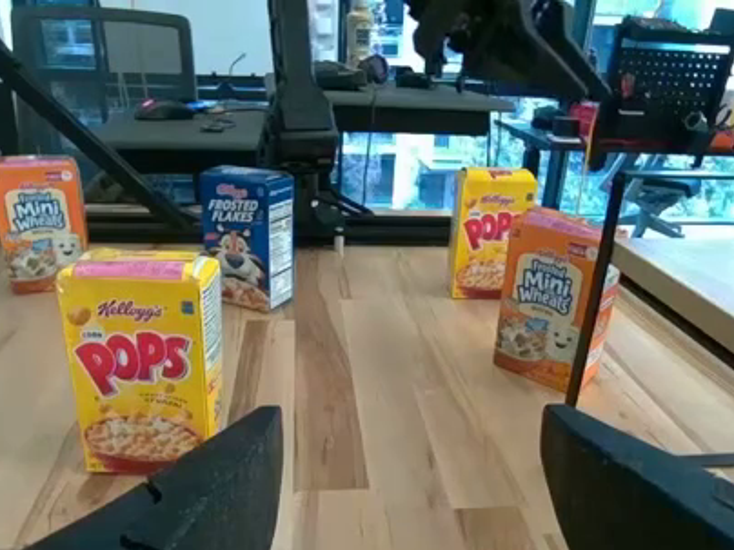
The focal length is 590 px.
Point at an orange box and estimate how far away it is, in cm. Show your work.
Pixel: (31, 182)
Endpoints: (29, 157), (49, 289)
Size in the image = √((49 - 29)² + (289 - 157)²) = 134 px
Actual size ≈ 12.6 cm
Depth = focal length × actual size / size in the image = 590 × 12.6 / 134 = 55.5 cm
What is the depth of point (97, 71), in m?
1.605
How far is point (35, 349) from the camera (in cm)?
47.2
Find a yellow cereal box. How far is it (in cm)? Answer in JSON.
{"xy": [140, 305], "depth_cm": 29.9}
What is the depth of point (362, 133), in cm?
109.2
